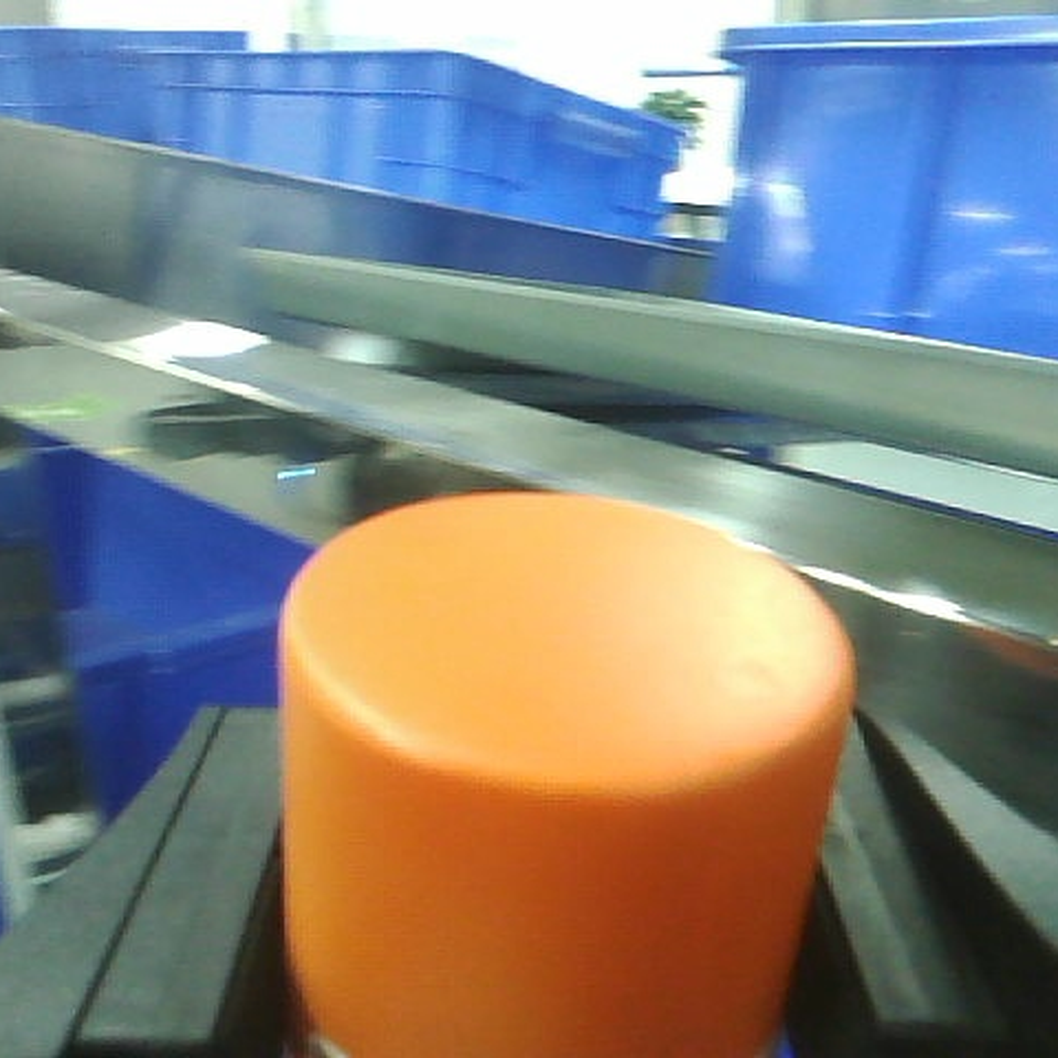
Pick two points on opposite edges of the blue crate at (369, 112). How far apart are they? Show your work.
True size ≈ 51.8 cm
Edges: (142, 69), (665, 170)
Size in pixels = √((665 - 142)² + (170 - 69)²) = 533 px
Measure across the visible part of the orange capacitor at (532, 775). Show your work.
True size ≈ 4.0 cm
Edges: (285, 775), (834, 775)
Size in pixels = 834 - 285 = 549 px
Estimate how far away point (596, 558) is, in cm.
9.1
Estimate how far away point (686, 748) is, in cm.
7.0
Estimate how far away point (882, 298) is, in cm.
60.6
